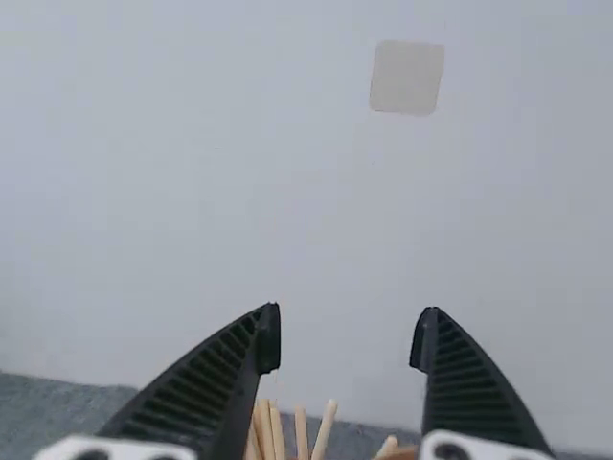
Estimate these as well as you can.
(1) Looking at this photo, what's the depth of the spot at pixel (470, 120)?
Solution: Around 37.1 centimeters.
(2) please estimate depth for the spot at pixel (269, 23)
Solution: Approximately 37.2 centimeters.
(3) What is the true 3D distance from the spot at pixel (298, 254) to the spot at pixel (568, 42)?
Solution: Around 29.4 centimeters.
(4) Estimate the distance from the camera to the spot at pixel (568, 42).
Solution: I'd estimate 34.1 centimeters.
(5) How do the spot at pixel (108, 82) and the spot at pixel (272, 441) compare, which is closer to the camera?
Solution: Should be the spot at pixel (272, 441).
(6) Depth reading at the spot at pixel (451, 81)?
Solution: Around 36.4 centimeters.
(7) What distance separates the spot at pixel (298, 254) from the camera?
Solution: It's roughly 43.9 centimeters from the lens.
